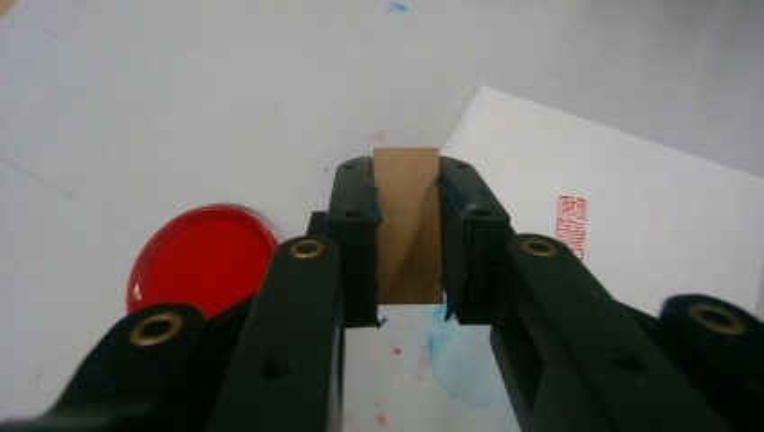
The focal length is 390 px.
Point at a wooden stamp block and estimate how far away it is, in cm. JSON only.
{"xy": [408, 224], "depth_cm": 10.0}
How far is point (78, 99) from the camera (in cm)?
24.9
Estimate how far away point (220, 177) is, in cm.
21.9
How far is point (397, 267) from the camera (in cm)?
10.1
